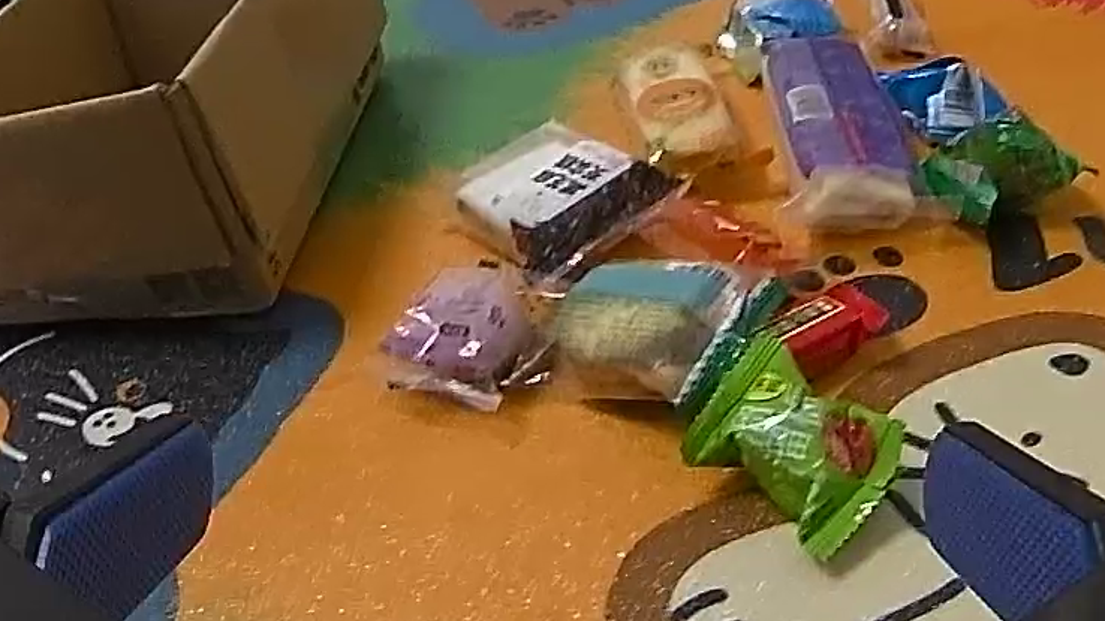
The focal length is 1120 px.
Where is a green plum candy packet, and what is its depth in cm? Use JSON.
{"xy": [825, 458], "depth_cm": 28.6}
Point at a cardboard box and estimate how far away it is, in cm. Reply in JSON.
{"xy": [126, 148], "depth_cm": 36.6}
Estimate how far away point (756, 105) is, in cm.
48.1
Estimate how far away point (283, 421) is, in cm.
36.7
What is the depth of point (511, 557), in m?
0.305
